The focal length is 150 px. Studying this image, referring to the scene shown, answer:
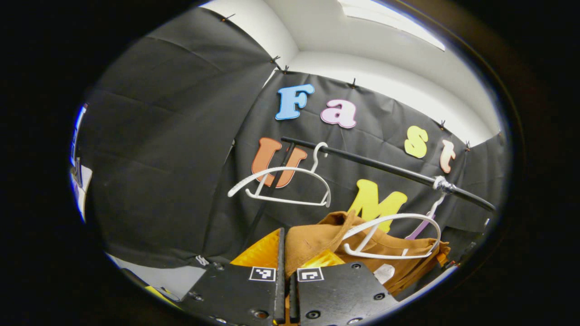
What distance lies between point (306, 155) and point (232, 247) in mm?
926

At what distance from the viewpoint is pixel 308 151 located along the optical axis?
2.749 feet

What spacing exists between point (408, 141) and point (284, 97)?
3.016 feet

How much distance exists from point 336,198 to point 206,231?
3.094ft

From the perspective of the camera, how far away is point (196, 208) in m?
0.77

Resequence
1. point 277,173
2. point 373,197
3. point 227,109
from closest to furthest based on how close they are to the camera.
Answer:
point 277,173, point 373,197, point 227,109

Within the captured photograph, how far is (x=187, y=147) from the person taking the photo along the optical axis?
2.203 ft

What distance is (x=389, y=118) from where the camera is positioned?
0.73 meters

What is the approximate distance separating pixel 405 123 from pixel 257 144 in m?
1.01

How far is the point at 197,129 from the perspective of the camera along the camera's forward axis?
2.272 ft

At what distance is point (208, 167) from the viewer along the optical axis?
0.81 meters

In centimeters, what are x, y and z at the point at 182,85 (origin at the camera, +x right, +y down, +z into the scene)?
(-59.3, -50.6, 51.9)

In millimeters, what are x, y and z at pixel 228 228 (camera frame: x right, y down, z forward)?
(-437, 517, 886)

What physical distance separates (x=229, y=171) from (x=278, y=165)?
35.9 cm

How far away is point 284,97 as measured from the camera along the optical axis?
0.97 m

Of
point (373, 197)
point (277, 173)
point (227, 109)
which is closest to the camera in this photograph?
point (277, 173)

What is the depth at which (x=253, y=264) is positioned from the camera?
7.7cm

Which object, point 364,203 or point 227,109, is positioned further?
point 227,109

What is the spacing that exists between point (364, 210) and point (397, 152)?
16.89 inches

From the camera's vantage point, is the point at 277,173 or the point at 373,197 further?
the point at 373,197

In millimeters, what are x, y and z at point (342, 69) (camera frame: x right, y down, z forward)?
(730, -1484, 1463)

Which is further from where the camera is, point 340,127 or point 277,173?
point 340,127

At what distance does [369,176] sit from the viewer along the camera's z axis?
2.283 feet
